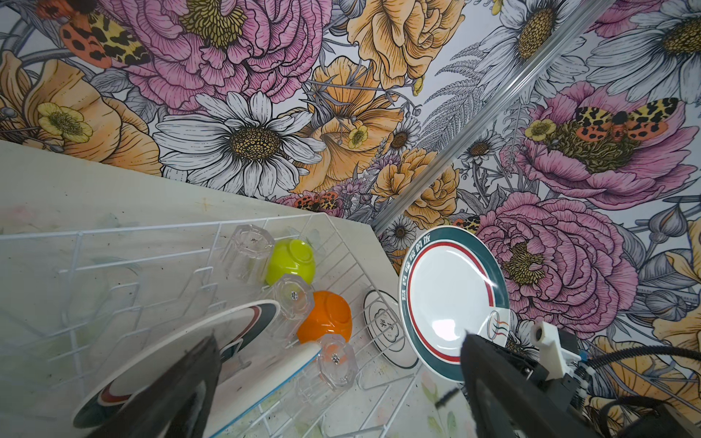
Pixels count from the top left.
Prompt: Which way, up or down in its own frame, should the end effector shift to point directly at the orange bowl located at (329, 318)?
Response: down

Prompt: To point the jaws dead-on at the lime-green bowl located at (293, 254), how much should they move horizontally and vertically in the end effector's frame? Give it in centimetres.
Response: 8.4cm to the left; 18.0cm down

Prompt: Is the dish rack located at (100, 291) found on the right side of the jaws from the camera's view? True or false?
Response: false

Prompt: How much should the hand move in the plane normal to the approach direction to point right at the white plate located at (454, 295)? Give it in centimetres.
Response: 17.9cm to the right; 19.4cm down

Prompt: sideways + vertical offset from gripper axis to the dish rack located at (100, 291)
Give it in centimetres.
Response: 30.3cm to the left; 13.8cm down

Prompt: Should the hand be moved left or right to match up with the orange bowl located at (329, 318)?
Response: left

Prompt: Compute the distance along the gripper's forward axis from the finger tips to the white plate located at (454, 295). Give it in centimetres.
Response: roughly 22.4cm

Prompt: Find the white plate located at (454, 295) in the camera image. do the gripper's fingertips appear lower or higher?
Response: lower

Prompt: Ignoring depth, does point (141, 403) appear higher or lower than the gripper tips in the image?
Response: lower

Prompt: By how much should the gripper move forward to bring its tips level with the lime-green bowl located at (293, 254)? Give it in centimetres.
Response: roughly 30.9cm

